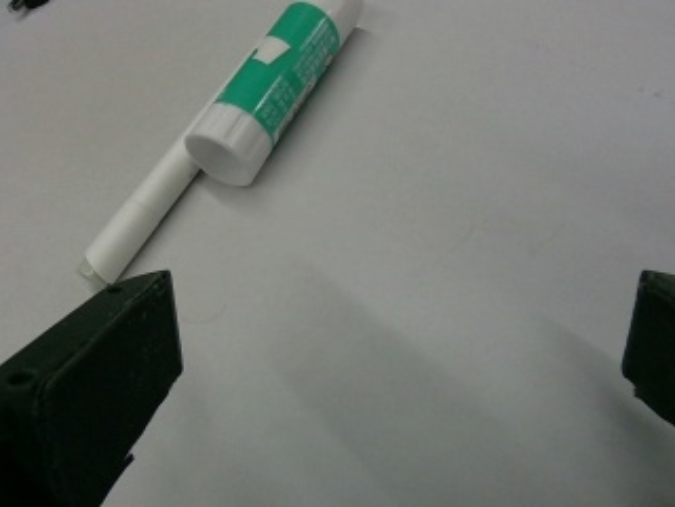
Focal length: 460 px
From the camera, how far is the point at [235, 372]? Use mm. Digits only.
127
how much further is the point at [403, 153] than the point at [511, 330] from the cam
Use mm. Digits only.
41
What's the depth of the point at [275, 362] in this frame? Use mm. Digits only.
126
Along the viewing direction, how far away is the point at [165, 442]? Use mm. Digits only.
120
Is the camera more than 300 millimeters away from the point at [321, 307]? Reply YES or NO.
NO
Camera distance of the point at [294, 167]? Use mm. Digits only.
164
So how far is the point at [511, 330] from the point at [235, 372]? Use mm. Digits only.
74
